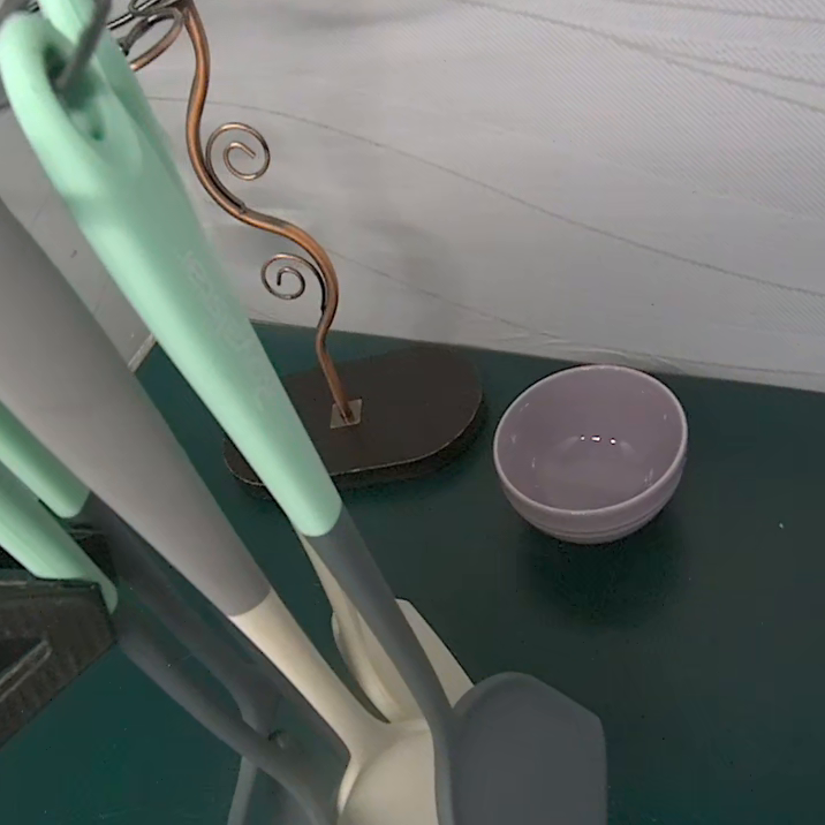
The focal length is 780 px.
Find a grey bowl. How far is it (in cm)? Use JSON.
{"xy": [593, 436], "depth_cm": 53.5}
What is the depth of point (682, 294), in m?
0.543
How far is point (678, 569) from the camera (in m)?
0.494
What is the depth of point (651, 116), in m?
0.464
